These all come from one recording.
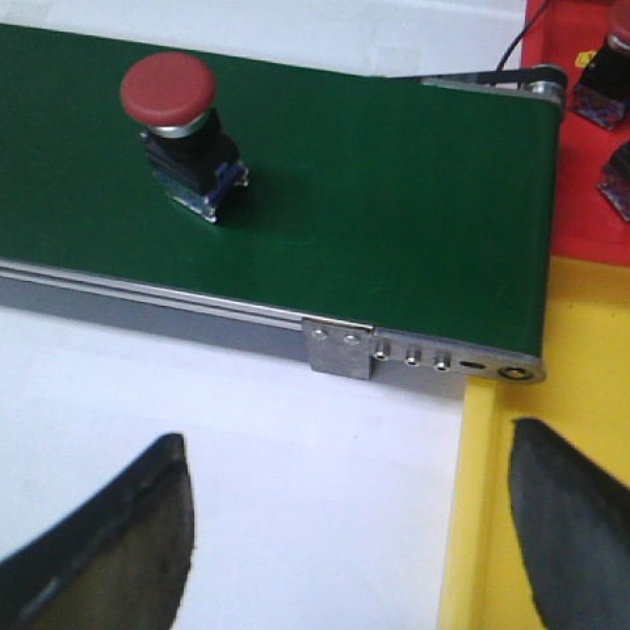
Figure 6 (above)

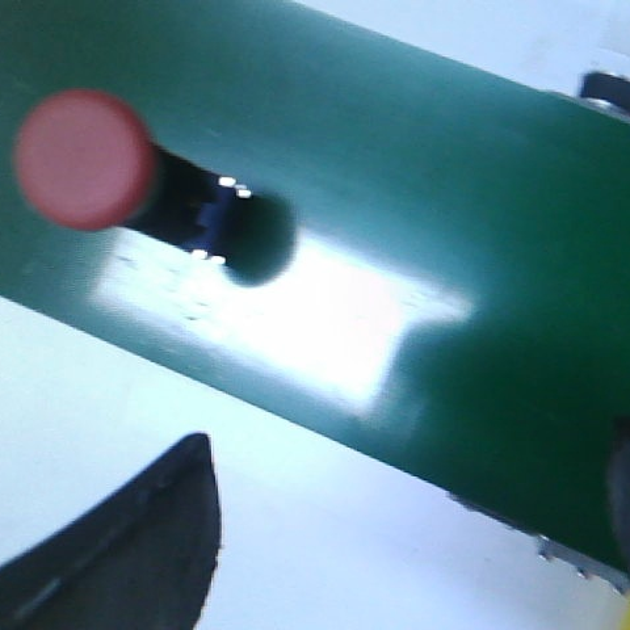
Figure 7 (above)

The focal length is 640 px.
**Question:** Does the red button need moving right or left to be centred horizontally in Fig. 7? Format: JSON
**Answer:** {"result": "right"}

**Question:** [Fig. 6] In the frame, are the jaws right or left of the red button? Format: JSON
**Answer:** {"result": "right"}

